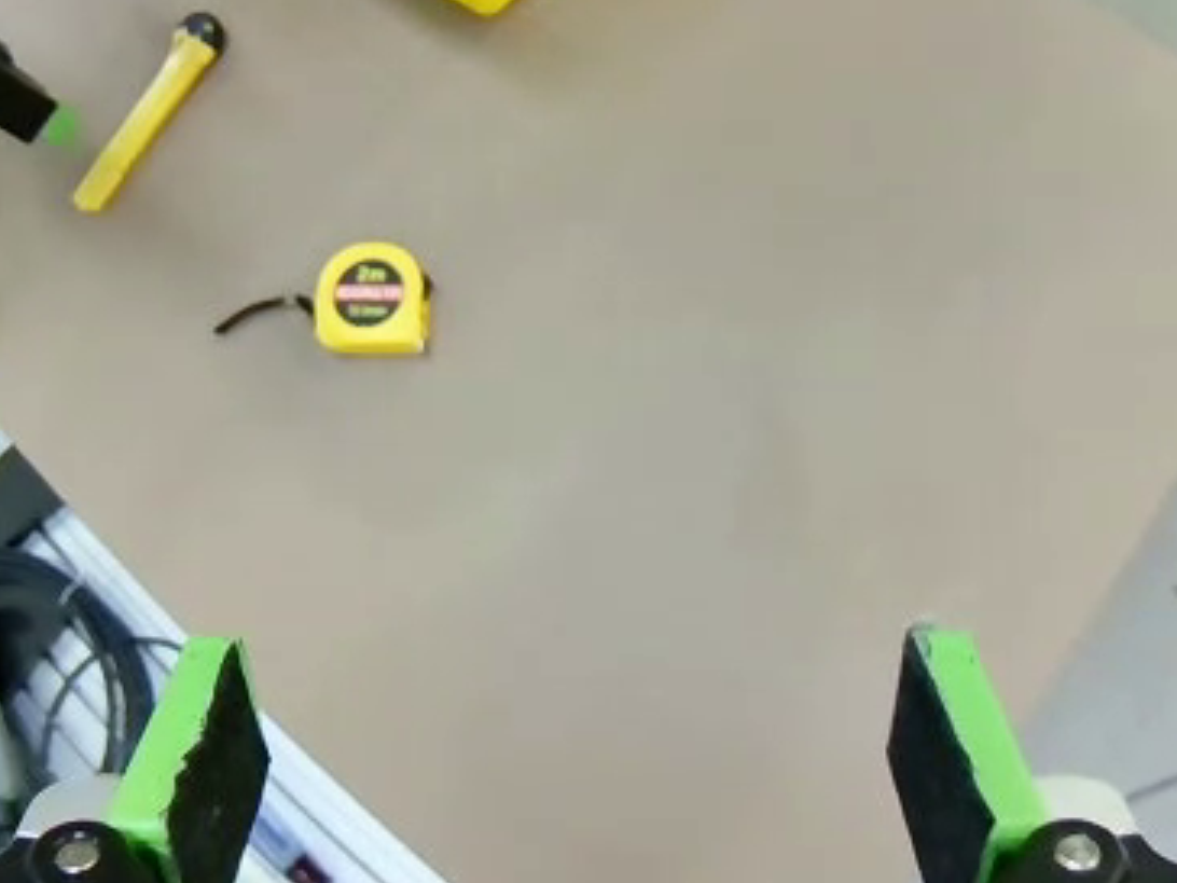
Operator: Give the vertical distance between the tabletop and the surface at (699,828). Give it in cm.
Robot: About 0.0 cm.
